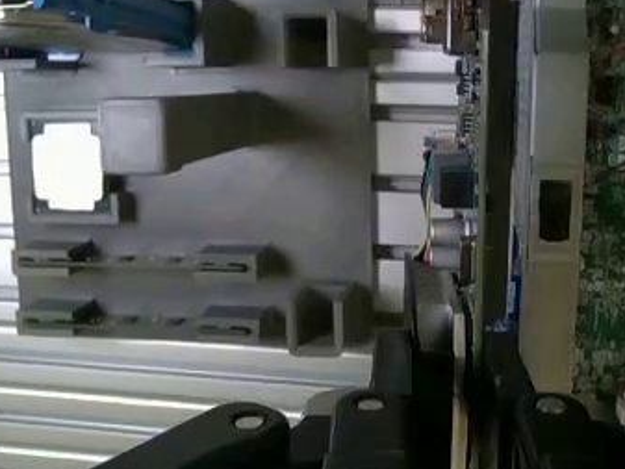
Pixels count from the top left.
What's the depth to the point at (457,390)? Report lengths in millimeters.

145 mm.

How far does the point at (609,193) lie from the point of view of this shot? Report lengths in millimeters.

362 mm.

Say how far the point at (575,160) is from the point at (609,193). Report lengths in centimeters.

16 cm.

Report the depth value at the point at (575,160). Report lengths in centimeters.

22 cm.

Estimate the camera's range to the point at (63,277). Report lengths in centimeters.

43 cm.

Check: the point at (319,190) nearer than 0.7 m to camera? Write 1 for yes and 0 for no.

1

